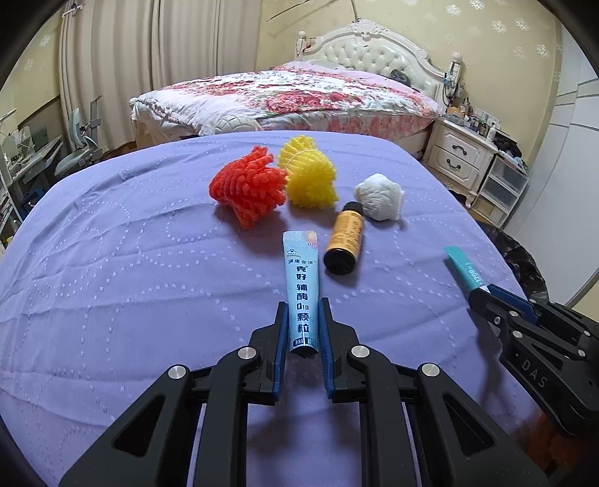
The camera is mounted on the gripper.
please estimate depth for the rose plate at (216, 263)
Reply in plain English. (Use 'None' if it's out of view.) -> None
From where this photo was taken, how far away is the purple tablecloth at (112, 281)? Reply in plain English. (Use 'None' if it's out of view.) -> Roughly 13.8 cm.
Give the pixel coordinates of a light blue sachet. (Use 'None' if it's out of view.) -> (301, 285)
Which is further off, pixel (267, 228) or pixel (387, 171)? Reply in plain English. -> That's pixel (387, 171).
Give a pixel on the white paper wad, and its distance along the optical axis in centimetres. (Use 'None' if it's out of view.) -> (379, 197), 19.5 cm
How far from the camera would you say pixel (267, 430) is? Reply in plain English. -> About 9.1 cm.
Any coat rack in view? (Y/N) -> N
Next, the distance between the amber bottle at (343, 240) and pixel (173, 124). Reply in plain English. (Use 'None' if it's out of view.) -> Best guess: 69.1 cm.
